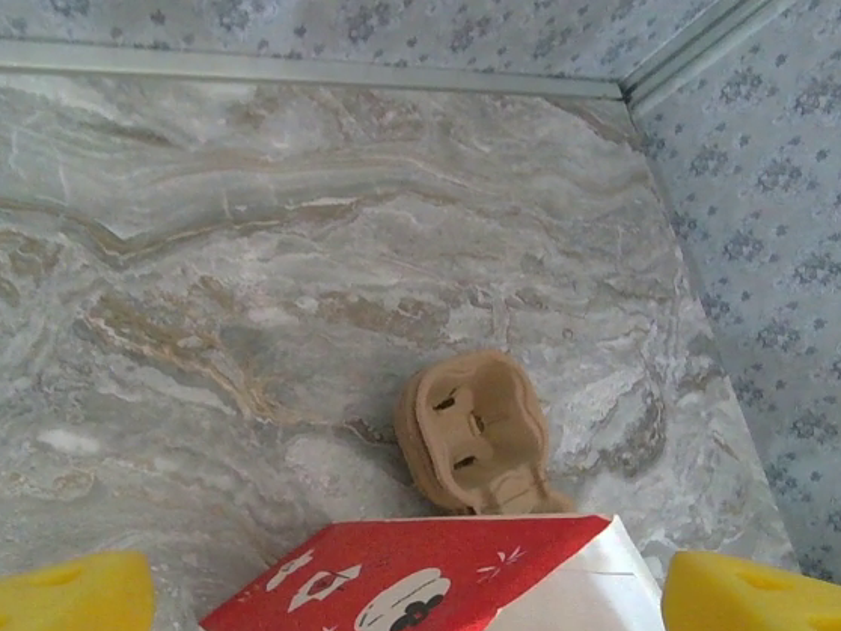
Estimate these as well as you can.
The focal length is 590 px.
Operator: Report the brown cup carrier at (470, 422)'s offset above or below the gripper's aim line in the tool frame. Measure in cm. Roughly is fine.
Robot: 17 cm down
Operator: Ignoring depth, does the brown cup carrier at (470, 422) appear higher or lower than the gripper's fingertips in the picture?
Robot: higher
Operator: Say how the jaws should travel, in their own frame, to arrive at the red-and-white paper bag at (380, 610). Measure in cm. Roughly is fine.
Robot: 1 cm to the left, then 11 cm down, then 9 cm forward
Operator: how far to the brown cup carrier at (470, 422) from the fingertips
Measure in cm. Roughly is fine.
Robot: 37 cm
